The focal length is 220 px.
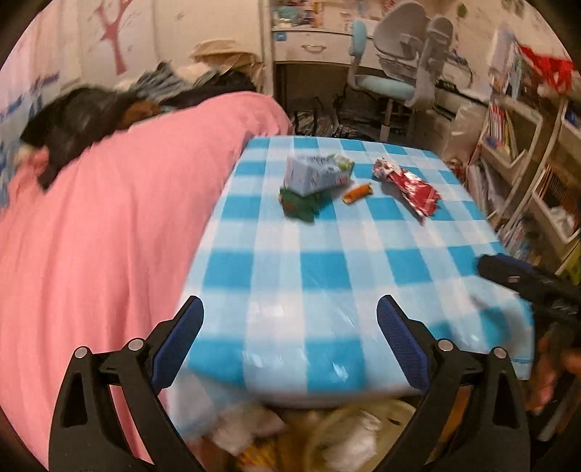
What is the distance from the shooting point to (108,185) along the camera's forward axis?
297 millimetres

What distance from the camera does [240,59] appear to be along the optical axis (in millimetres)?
772

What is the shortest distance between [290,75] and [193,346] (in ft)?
5.78

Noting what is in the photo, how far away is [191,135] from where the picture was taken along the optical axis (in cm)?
41.3

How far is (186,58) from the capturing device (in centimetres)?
80.1

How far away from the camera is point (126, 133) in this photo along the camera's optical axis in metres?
0.50

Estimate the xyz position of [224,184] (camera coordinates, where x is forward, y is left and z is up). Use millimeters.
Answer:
(371, 112, 90)

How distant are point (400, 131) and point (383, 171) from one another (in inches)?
50.12

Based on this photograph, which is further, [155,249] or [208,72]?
[208,72]

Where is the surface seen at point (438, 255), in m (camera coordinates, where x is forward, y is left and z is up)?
(0.260, -0.206, -0.026)

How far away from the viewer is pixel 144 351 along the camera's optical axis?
0.202 ft

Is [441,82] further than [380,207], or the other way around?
[441,82]

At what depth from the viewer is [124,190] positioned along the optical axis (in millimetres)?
278

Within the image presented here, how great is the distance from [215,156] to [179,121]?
22.7cm

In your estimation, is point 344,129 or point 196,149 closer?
point 196,149

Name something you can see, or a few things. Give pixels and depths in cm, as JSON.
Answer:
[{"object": "red snack bag", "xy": [409, 187], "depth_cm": 34.3}, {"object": "blue checked tablecloth", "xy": [327, 276], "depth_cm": 24.5}, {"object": "desk chair", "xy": [396, 80], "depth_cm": 70.0}, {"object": "small orange wrapper", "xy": [358, 193], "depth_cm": 33.7}, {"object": "pale blue carton", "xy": [316, 173], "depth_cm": 28.1}, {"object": "green crumpled wrapper", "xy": [300, 205], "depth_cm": 29.9}]

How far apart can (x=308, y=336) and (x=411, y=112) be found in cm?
146.5

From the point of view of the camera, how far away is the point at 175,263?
0.25 m
